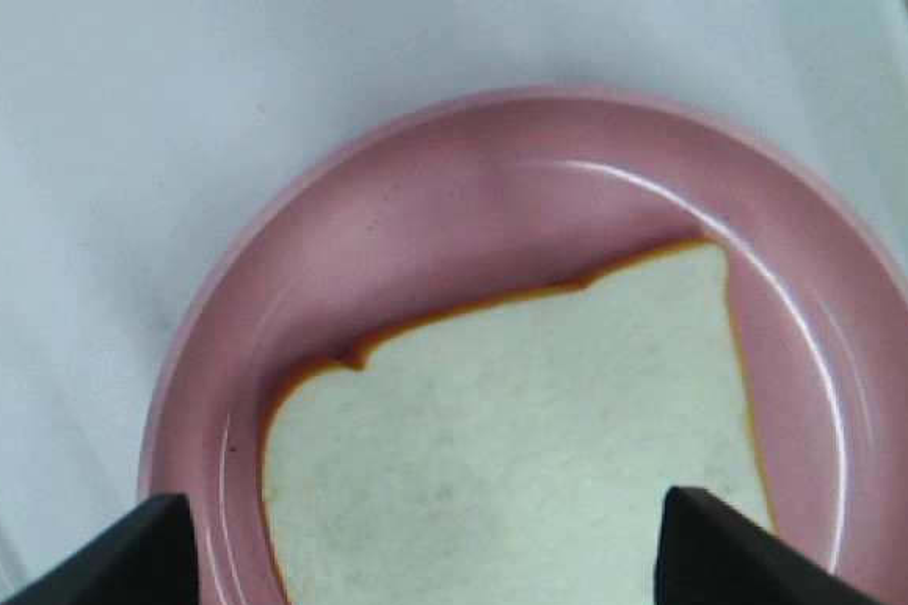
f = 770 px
Query: What's the lateral misalignment of the plate at pixel <496, 192> relative to the jaws? Reply in plain English.
Result: 2.1cm right.
Query: camera to the plate at pixel <496, 192> distance pls
Reply in plain English.
Result: Roughly 20.8cm from the viewpoint.
Query: How far vertically does the plate at pixel <496, 192> sit from the gripper's forward line, in the gripper's own frame? Reply in plain English.
Result: A correction of 3.6cm up.
